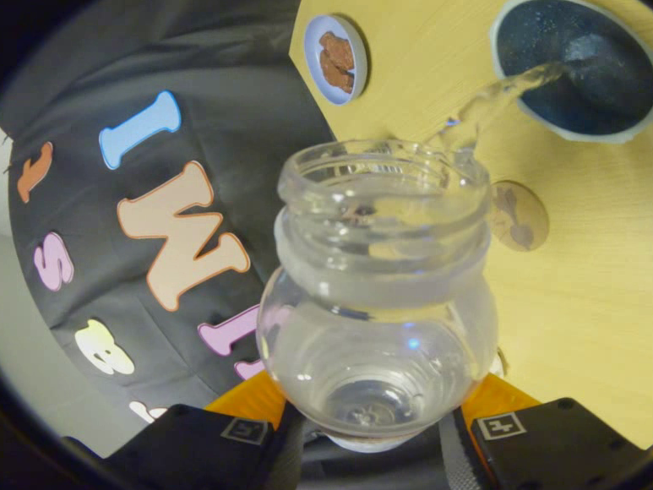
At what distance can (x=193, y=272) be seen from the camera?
2.275 feet

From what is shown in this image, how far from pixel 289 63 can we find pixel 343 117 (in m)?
0.380

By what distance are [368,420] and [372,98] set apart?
1.445 ft

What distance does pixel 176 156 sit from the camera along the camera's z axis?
2.166 ft

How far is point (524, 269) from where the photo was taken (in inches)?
10.25

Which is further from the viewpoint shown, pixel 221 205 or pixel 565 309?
pixel 221 205

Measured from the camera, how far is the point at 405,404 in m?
0.075

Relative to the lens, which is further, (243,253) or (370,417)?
(243,253)

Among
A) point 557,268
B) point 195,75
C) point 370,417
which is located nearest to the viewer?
point 370,417

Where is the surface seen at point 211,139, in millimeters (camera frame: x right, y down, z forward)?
(-329, -325, 667)

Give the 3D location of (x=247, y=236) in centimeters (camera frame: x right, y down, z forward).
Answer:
(-21.1, -2.4, 71.1)

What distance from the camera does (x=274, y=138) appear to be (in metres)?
0.690

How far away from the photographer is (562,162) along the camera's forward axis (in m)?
0.158

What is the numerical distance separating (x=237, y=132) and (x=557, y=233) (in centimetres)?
75.0

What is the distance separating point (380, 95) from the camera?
1.128 feet

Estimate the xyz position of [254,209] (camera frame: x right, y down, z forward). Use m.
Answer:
(-0.190, -0.104, 0.706)

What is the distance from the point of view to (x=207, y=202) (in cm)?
68.4

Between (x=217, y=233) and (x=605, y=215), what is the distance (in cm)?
75.9

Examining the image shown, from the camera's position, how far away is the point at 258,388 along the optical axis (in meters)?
0.101

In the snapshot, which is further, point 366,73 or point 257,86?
point 257,86

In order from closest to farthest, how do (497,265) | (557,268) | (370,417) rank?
(370,417), (557,268), (497,265)

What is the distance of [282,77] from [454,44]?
629mm

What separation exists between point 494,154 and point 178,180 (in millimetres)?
734
